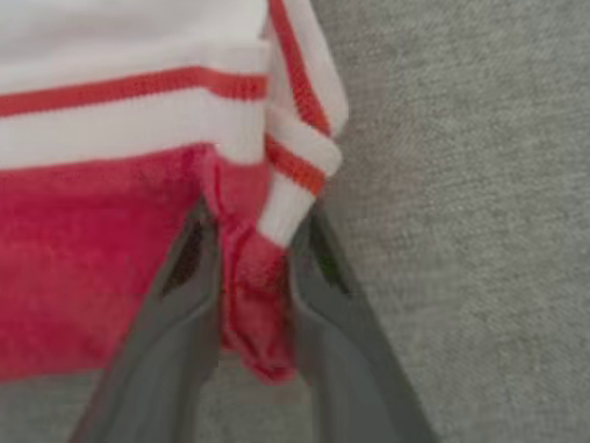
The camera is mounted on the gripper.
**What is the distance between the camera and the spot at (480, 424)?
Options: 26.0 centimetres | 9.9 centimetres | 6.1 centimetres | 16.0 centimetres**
9.9 centimetres

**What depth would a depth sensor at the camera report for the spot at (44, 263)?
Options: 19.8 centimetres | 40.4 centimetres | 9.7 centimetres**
9.7 centimetres

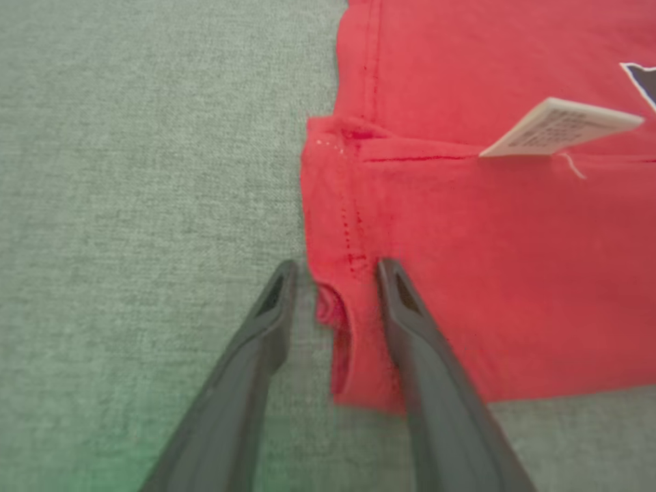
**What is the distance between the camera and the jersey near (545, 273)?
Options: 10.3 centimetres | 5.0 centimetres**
10.3 centimetres

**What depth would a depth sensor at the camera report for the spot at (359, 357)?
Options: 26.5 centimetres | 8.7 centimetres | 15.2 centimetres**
8.7 centimetres

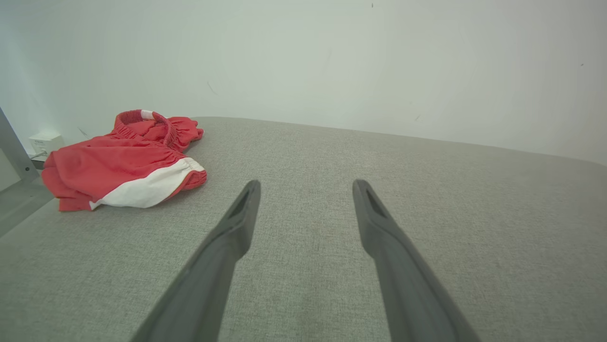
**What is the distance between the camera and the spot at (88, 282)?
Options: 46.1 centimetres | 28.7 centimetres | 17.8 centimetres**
17.8 centimetres

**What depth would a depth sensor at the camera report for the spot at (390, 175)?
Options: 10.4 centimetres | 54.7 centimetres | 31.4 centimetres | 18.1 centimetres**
31.4 centimetres

